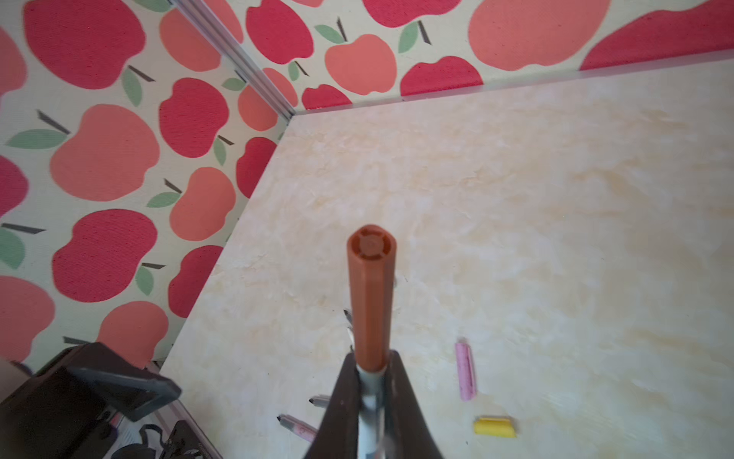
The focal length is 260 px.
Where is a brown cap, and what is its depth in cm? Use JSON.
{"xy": [371, 244], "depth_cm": 6.3}
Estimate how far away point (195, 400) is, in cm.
49.7
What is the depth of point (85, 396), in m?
0.189
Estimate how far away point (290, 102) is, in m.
0.807
